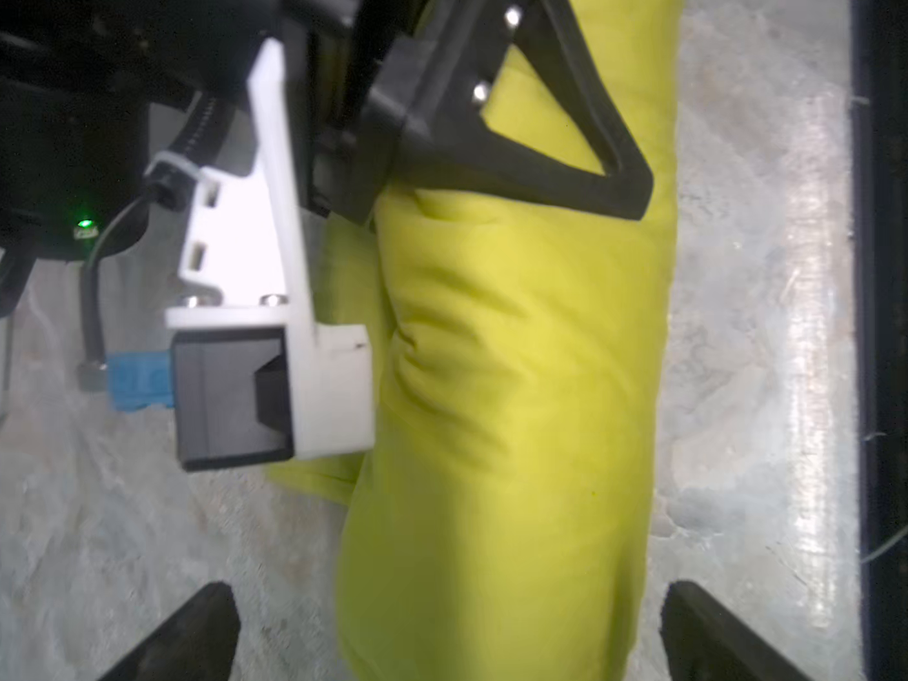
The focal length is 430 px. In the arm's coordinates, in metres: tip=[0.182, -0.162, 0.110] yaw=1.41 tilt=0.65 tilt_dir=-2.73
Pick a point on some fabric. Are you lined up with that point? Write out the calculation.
Fabric: at (509, 299)
Where the gripper would land if lowered vertically: (465, 575)
Gap right in the image ≈ 0.011 m
Gap up in the image ≈ 0.063 m
Image right, in the arm's axes = (cos(yaw), sin(yaw)) = (cos(1.41), sin(1.41)) = (0.160, 0.987)
Image up, in the arm's axes = (-sin(yaw), cos(yaw)) = (-0.987, 0.160)
Move = gap right × image right + gap up × image up = 0.011 × (0.160, 0.987) + 0.063 × (-0.987, 0.160) = (-0.060, 0.021) m
Goal = tip + move = (0.182, -0.162) + (-0.060, 0.021) = (0.122, -0.141) m
Distance to move = √((-0.060)² + 0.021²) = 0.064 m
Lined up (within 0.02 m)? 0.064 ≥ 0.02, so no
